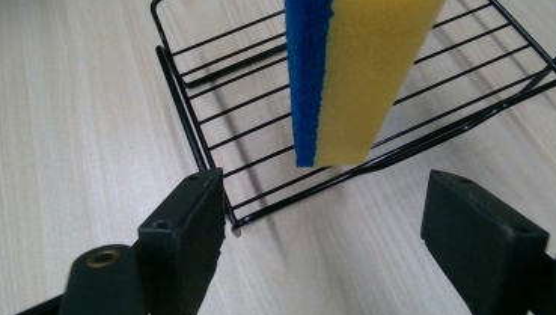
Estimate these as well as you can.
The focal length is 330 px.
lens-to-spot at pixel (x=369, y=39) distance (inches): 3
camera depth of the spot at pixel (x=146, y=79) (inches): 10
camera-to-spot at pixel (x=348, y=104) distance (inches): 4
the spot at pixel (x=309, y=196) range from camera (inches): 8
